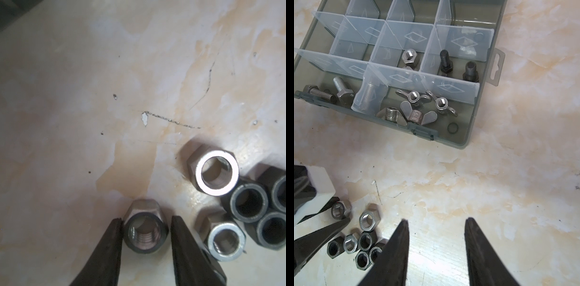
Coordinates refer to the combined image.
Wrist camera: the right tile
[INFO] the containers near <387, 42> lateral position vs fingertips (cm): 7 left
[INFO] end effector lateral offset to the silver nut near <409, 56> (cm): 4 left
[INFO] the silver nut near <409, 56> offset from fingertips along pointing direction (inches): 9
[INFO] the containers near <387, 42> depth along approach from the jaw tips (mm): 204
